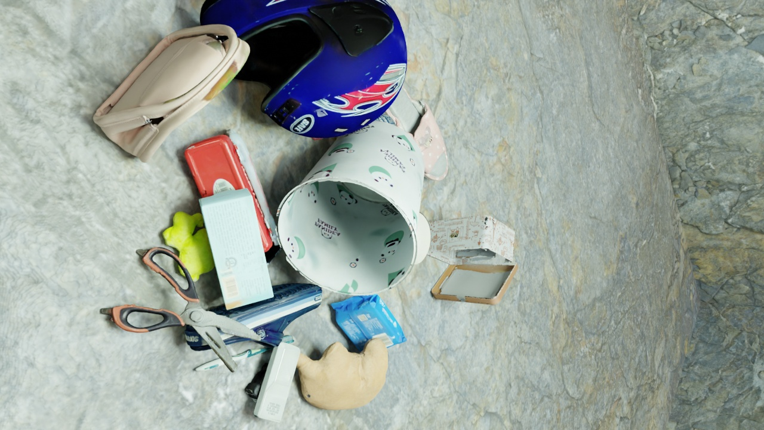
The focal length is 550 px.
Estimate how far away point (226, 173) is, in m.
0.849
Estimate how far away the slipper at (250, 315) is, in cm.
88.7
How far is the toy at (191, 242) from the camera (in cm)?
84.3
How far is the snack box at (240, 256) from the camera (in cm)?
83.6
